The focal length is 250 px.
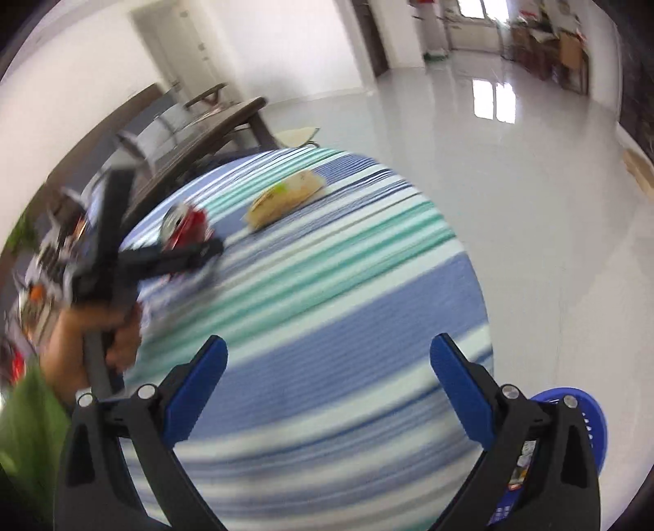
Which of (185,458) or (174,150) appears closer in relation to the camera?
(185,458)

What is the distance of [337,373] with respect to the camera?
14.8cm

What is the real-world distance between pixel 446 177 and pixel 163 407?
1.122m

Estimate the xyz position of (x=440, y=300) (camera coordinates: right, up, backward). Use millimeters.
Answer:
(75, -19, -155)

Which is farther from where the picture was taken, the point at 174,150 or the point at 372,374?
the point at 174,150

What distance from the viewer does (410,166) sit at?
1.038 m

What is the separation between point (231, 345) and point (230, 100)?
10.956ft

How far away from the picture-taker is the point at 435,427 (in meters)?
0.109

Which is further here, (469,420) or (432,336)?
(432,336)

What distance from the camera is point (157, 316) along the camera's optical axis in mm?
236

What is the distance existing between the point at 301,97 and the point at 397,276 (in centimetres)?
273.4

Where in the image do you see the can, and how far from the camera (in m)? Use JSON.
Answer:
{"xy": [186, 225], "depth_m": 0.224}

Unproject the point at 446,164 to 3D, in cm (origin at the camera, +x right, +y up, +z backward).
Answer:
(54.6, 48.7, -98.1)

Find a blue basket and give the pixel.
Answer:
(592, 425)

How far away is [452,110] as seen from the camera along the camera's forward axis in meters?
1.329

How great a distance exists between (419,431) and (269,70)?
297.1 centimetres

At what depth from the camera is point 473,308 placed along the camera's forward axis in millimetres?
143

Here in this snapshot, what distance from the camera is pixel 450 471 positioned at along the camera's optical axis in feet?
0.295

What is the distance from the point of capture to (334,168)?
0.293m

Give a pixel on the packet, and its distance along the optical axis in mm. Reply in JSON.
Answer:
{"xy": [285, 196], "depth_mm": 249}
